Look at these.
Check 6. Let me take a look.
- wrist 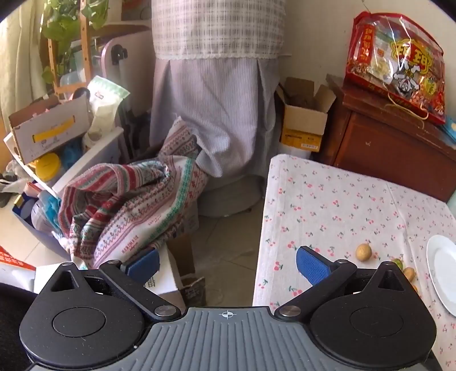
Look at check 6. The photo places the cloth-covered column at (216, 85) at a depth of 18.3 in.
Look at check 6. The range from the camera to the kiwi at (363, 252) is 10.3 in.
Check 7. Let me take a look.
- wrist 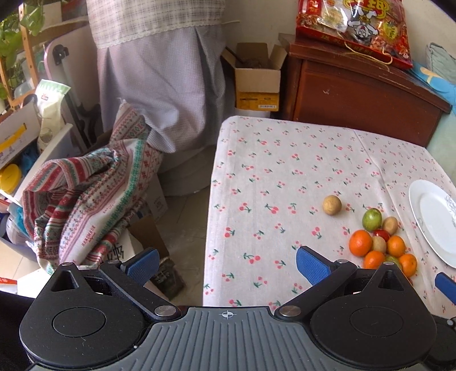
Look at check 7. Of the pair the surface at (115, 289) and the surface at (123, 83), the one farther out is the surface at (123, 83).
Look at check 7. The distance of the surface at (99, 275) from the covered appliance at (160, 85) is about 19.2 in.
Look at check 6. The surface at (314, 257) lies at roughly 4.3 in from the camera.
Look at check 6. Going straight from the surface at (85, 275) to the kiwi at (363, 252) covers 12.9 in.
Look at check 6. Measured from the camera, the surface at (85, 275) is 3.0 in away.
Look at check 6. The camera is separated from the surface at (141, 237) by 13.7 in.
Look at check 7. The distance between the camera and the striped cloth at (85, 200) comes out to 12.9 in.
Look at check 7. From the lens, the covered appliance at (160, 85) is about 17.4 in away.
